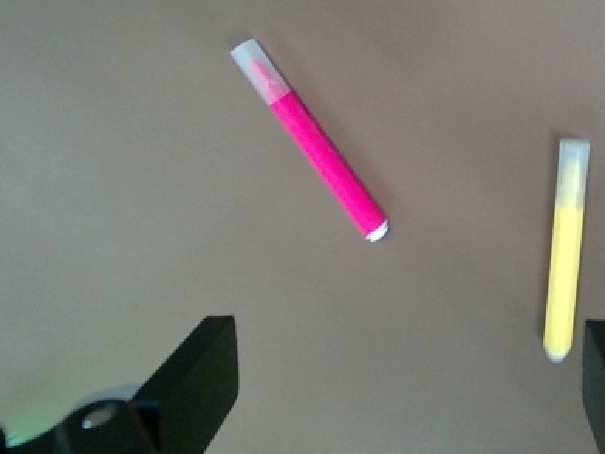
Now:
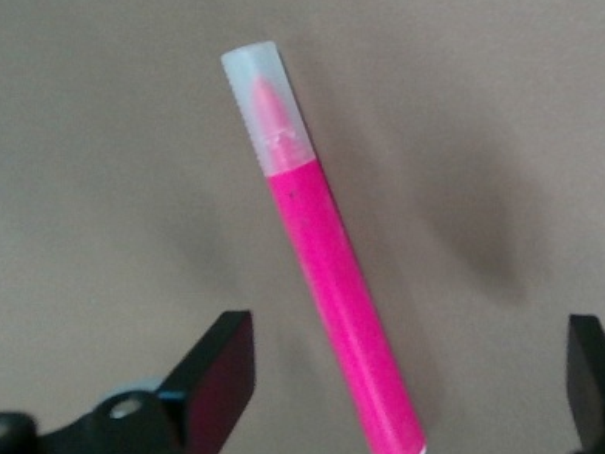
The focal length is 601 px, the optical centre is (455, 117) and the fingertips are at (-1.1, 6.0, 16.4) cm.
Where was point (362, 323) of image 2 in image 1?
[334, 164]
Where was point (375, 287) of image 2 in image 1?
[337, 143]
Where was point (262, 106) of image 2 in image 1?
[256, 71]
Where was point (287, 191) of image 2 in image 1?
[279, 109]
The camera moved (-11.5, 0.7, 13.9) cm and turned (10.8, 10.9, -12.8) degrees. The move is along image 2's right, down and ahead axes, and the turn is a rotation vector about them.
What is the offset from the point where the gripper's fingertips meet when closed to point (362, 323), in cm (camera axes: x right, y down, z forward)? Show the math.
Same point in image 1: (334, 164)
Lens distortion: small
Corrected for the turn = (334, 164) rotated by (-10.8, -10.9, 12.8) degrees = (182, 242)
Disparity in x = 182 - 362 = -180 px
Pixels from centre = 182 - 455 = -273 px
Depth = (focal length * move right - pixels from centre * move ahead) / disparity = (601 * (-11.5) - (-273) * 13.9) / (-180) = (-6911.5 - (-3794.7)) / (-180) = -3116.8 / (-180) = 17.3 cm
Right of the camera = (x - centre x) * depth / focal length = (362 - 455) * 17.3 / 601 = -2.7 cm
Down from the camera = (y - centre y) * depth / focal length = (323 - 117) * 17.3 / 601 = 5.9 cm
From the fingertips = (right, down, depth) - fingertips = (-2.7, 5.9, 17.3) - (-1.1, 6.0, 16.4) = (-1.6, -0.1, 0.9) cm
Between the fingers? maybe
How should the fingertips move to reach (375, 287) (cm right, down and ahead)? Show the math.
Same point in image 1: (337, 143)
Lens distortion: small
Corrected for the turn = (337, 143) rotated by (-10.8, -10.9, 12.8) degrees = (192, 220)
Disparity in x = 192 - 375 = -183 px
Pixels from centre = 192 - 455 = -263 px
Depth = (focal length * move right - pixels from centre * move ahead) / disparity = (601 * (-11.5) - (-263) * 13.9) / (-183) = (-6911.5 - (-3655.7)) / (-183) = -3255.8 / (-183) = 17.8 cm
Right of the camera = (x - centre x) * depth / focal length = (375 - 455) * 17.8 / 601 = -2.4 cm
Down from the camera = (y - centre y) * depth / focal length = (287 - 117) * 17.8 / 601 = 5.0 cm
From the fingertips = (right, down, depth) - fingertips = (-2.4, 5.0, 17.8) - (-1.1, 6.0, 16.4) = (-1.3, -1.0, 1.4) cm
Between the fingers? no
